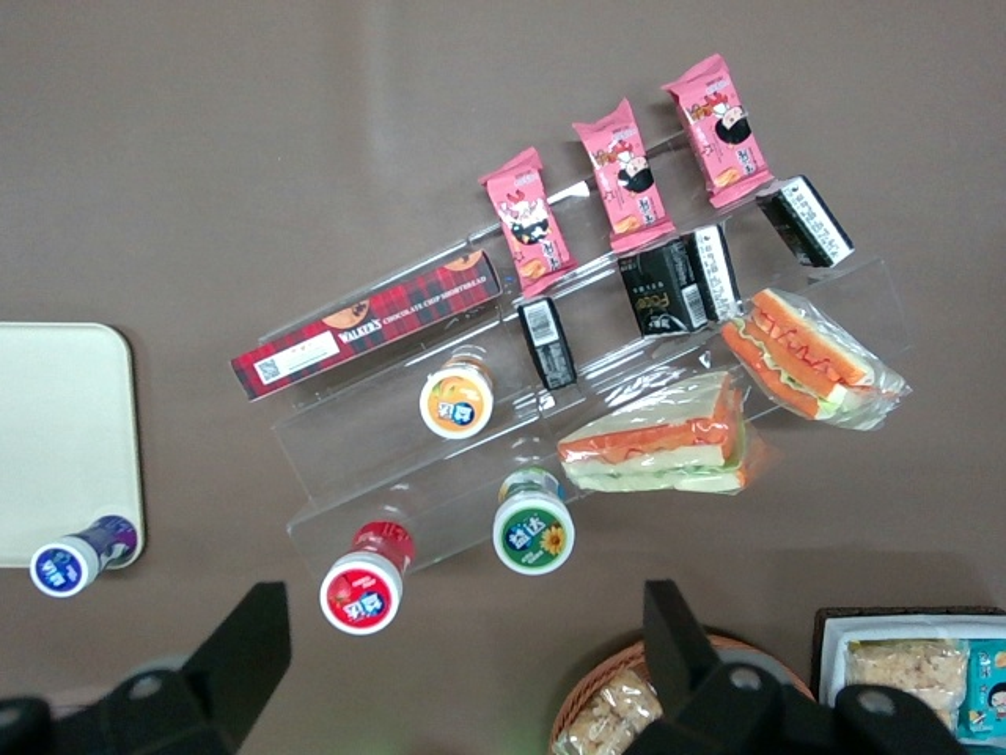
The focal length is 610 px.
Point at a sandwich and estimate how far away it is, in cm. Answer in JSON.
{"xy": [676, 439], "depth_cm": 39.6}
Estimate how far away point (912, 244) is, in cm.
60.3
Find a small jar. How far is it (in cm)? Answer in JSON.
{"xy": [532, 527], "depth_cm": 40.6}
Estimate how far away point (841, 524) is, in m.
0.644
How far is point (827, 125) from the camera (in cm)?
58.8
